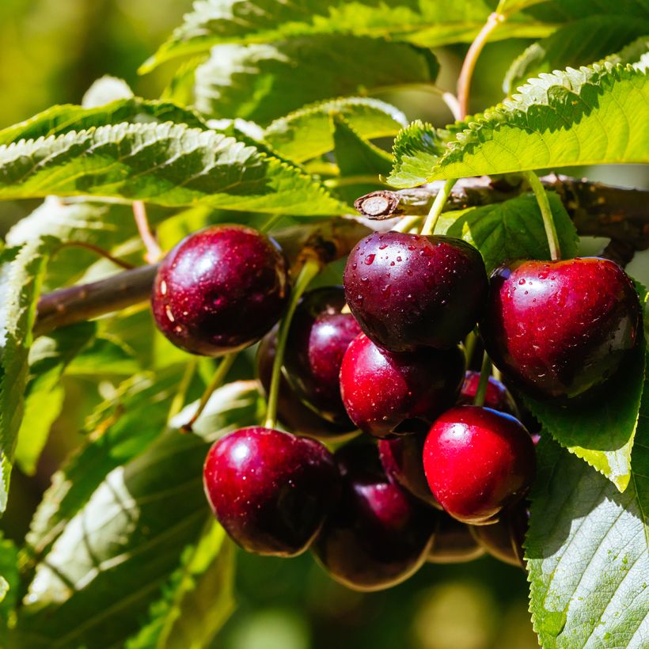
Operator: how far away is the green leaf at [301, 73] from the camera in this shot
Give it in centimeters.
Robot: The depth is 27.8 cm.
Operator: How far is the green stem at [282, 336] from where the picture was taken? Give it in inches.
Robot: 9.3 in, roughly.
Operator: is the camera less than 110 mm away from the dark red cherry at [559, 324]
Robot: no
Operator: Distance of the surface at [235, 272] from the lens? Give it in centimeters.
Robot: Estimated at 22.4 cm.
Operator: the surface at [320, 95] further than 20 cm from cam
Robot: yes
